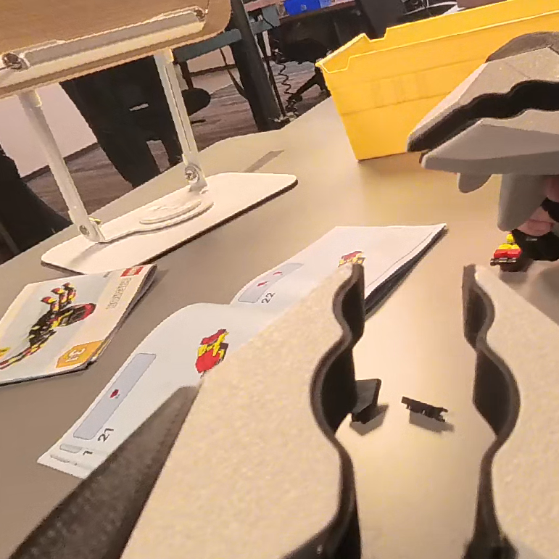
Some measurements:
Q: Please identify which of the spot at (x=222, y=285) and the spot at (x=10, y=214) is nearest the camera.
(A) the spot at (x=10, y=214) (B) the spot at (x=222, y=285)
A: B
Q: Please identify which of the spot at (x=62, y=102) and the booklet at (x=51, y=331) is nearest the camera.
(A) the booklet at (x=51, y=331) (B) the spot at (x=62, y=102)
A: A
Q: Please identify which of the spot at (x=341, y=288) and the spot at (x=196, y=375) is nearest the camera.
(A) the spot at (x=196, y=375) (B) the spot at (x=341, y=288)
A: B
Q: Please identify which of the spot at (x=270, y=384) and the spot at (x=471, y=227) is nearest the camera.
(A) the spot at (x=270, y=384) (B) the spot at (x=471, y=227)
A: A
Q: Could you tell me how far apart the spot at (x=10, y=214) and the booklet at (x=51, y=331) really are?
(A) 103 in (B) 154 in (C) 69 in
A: A
